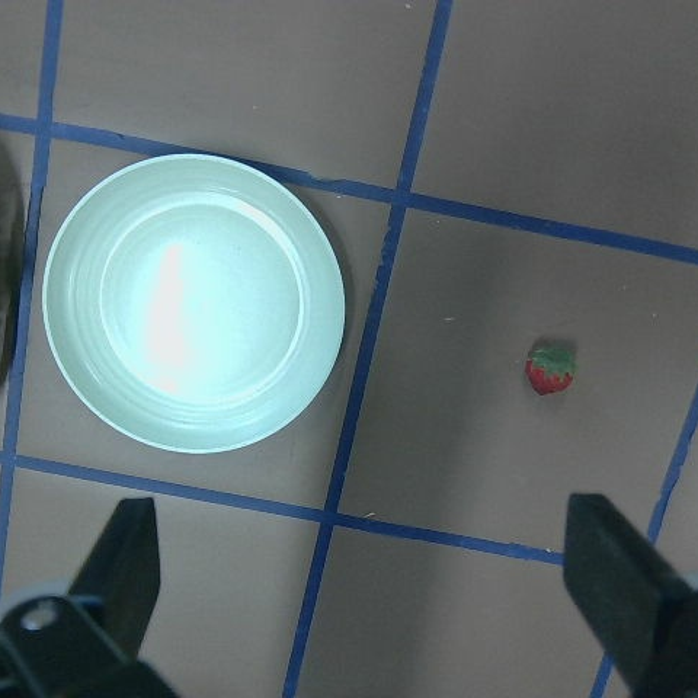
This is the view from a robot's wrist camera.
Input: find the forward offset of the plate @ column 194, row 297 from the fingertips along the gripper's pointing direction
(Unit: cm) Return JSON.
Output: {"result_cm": 30.6}
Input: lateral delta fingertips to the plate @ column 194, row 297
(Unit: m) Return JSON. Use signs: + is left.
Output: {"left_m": 0.097}
